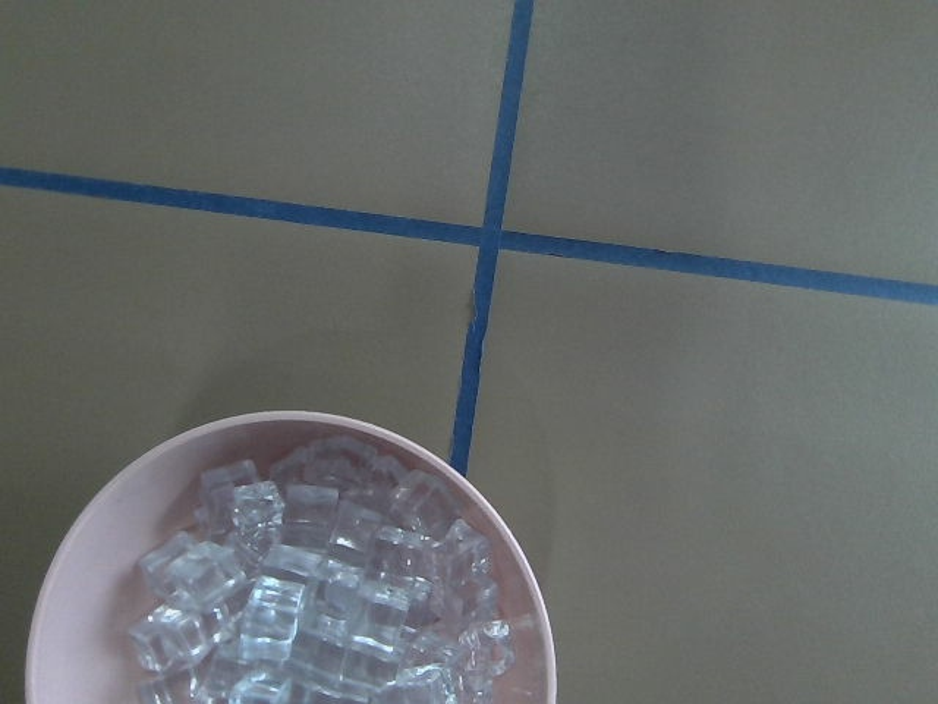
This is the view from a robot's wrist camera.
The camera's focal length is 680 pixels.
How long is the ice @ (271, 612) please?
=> 3.6 cm
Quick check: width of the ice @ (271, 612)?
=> 2.4 cm
